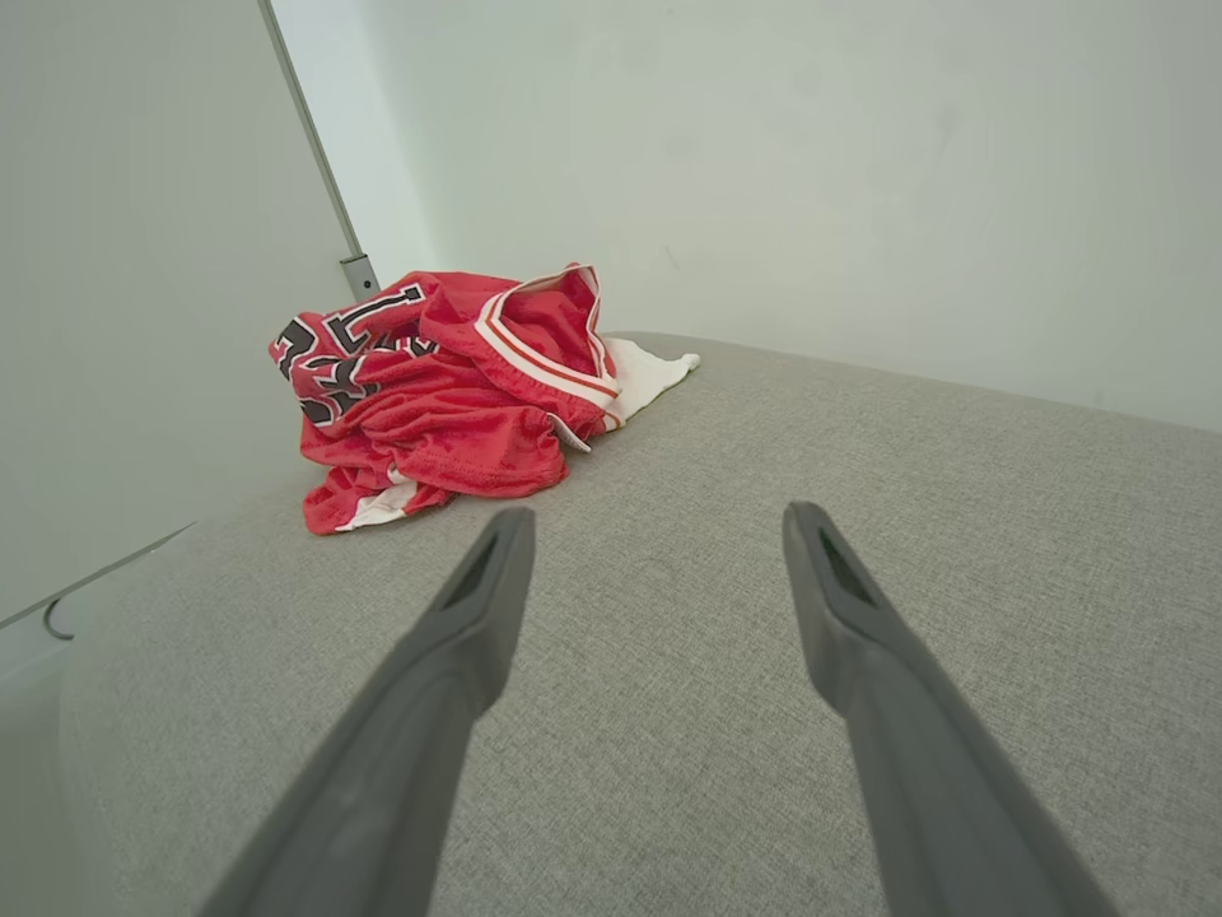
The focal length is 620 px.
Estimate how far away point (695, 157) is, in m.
0.649
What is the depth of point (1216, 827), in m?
0.155
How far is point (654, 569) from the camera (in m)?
0.272
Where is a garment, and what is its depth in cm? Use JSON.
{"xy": [461, 373], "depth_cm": 36.6}
